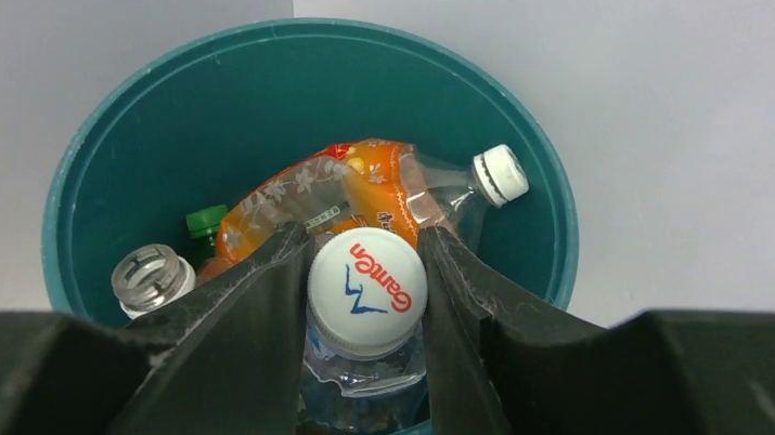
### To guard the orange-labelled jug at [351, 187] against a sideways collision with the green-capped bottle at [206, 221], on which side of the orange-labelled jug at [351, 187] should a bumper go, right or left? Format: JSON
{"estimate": "left"}

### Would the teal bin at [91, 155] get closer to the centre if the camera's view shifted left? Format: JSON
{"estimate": "yes"}

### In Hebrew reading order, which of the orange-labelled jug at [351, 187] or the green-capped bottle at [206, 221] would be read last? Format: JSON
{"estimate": "the green-capped bottle"}

